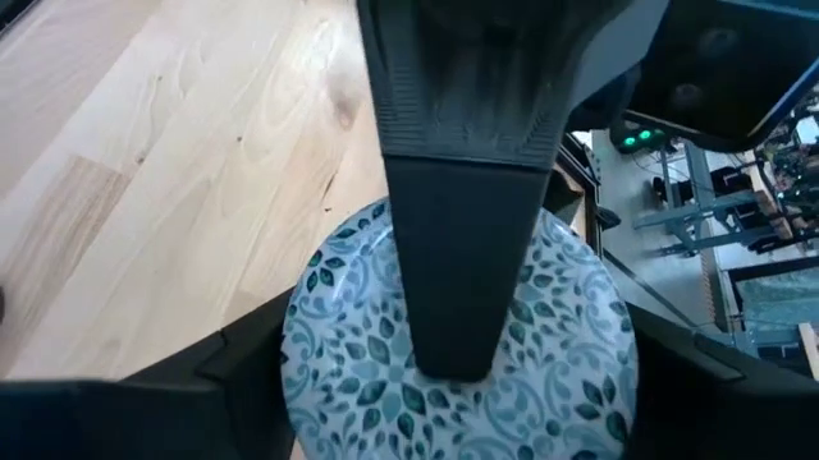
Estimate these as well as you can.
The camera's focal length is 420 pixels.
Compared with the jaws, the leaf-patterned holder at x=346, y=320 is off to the left.
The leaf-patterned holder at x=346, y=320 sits 7.1 centimeters from the camera.
